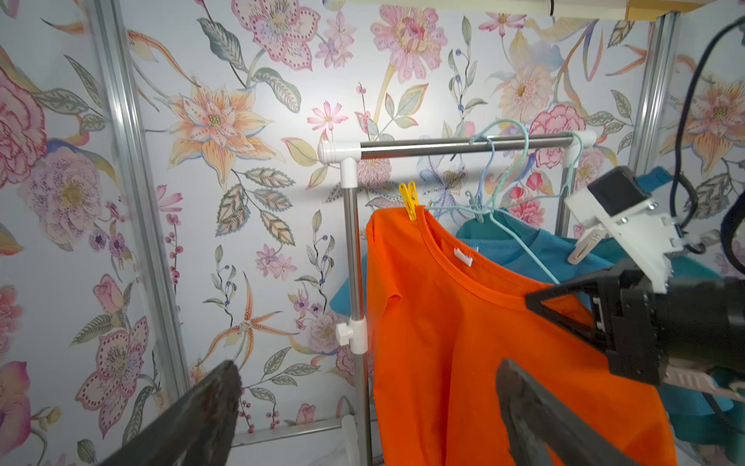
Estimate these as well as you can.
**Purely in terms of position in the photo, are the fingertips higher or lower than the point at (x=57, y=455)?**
In the photo, the fingertips appear higher than the point at (x=57, y=455).

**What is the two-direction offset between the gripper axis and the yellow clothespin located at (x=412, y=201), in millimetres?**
Move 65 millimetres right and 54 millimetres down.

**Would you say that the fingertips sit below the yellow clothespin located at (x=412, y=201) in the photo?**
Yes.

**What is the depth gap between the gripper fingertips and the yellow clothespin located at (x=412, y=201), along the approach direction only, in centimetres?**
Estimated 29.9 centimetres.

